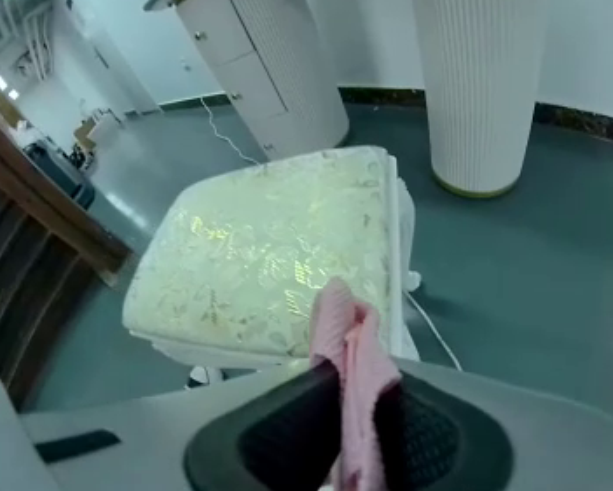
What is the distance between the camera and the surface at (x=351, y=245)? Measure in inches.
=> 9.0 in
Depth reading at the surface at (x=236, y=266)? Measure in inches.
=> 10.6 in
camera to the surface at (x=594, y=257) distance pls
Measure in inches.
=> 16.6 in
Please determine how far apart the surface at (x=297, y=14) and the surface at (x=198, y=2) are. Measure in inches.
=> 11.9 in
